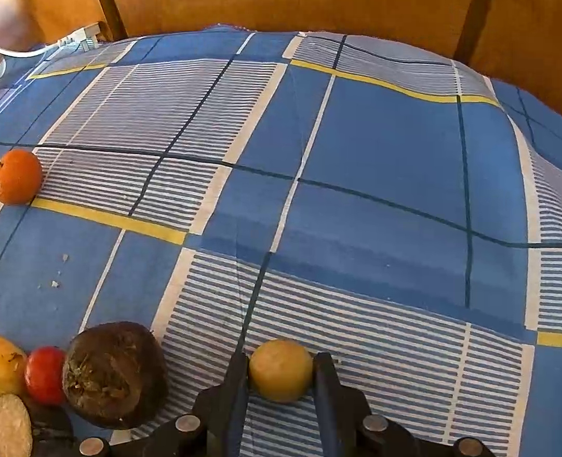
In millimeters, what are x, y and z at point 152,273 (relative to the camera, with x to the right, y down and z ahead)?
(-60, 20, 140)

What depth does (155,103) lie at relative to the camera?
208 mm

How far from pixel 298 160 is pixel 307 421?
0.416 ft

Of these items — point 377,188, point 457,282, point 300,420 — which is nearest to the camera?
point 300,420

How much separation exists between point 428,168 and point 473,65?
18.6 centimetres

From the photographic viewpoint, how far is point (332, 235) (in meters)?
0.145

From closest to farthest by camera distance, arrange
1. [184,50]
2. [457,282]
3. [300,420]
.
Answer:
1. [300,420]
2. [457,282]
3. [184,50]

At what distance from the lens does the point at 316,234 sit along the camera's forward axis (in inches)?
5.75

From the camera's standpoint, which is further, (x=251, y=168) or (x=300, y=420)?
(x=251, y=168)

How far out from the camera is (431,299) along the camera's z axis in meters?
0.128

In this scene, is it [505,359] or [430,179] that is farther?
[430,179]

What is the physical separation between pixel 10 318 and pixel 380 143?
237 mm

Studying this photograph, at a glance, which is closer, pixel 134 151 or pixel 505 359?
pixel 505 359

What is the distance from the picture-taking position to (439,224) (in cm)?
14.8

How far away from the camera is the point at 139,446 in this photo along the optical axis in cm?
6.4

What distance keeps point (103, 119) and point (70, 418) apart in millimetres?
202

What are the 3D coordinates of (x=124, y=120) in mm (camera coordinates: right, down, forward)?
(-110, -81, 201)

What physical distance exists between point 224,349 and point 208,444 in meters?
0.056

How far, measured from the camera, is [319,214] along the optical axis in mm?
151

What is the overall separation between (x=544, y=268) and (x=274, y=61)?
22.2 centimetres

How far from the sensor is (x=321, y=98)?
0.651 feet

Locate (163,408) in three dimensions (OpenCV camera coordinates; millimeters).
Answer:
(-48, 71, 108)

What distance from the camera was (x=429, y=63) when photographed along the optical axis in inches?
8.74
